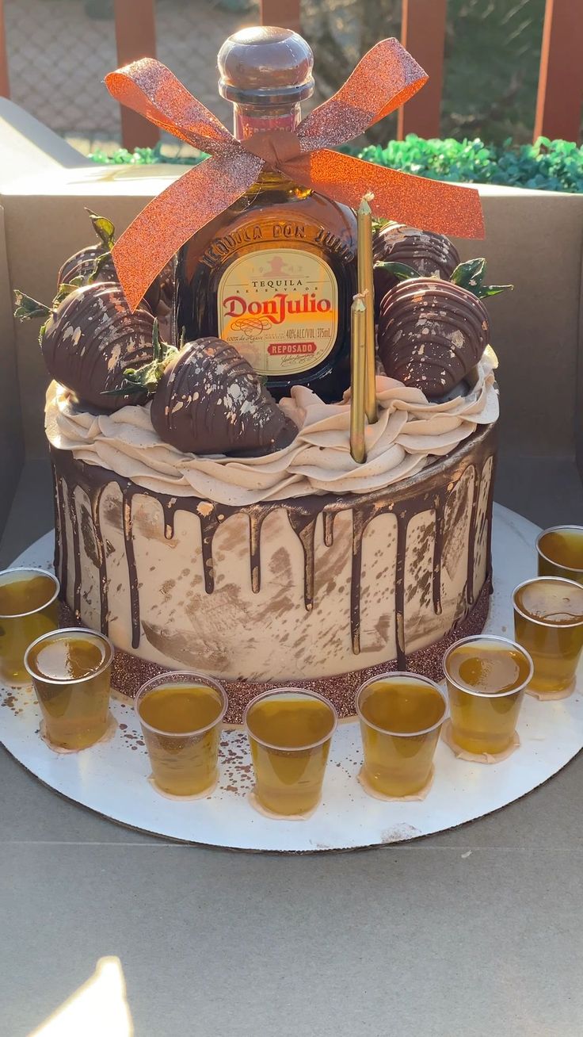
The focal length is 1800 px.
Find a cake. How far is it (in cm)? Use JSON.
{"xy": [245, 458], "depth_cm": 78.1}
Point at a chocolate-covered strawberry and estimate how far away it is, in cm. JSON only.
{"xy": [213, 403], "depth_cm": 76.9}
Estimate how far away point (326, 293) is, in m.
0.821
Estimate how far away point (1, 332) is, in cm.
104.7
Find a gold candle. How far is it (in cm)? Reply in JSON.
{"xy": [367, 302], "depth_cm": 75.1}
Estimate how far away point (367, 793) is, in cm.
79.4
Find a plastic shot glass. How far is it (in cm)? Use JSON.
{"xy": [182, 730], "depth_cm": 78.0}
